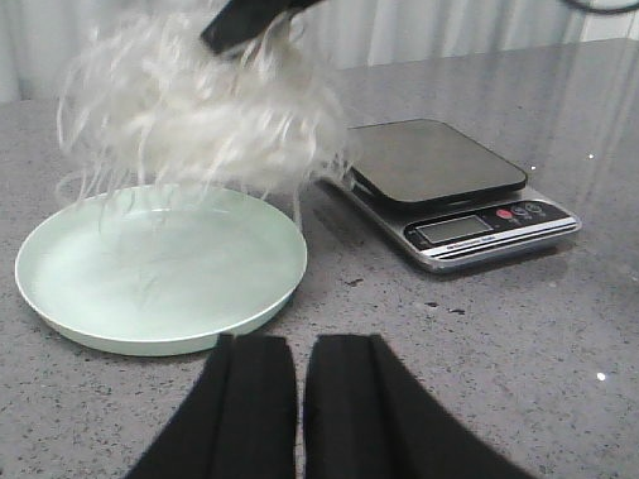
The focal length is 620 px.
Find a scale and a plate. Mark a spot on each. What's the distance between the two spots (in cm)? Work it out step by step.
Scale: pixel (456, 205), depth ≈ 47.3 cm
Plate: pixel (147, 271), depth ≈ 41.3 cm
Offset across the image ≈ 22.6 cm
Depth offset = 47.3 - 41.3 = 6.0 cm
Straight-line distance = sqrt(offset across the image^2 + depth offset^2) = sqrt(22.6^2 + 6.0^2) = 23.4 cm
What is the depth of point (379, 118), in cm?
70.3
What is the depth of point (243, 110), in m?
0.33
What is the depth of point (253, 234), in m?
0.45
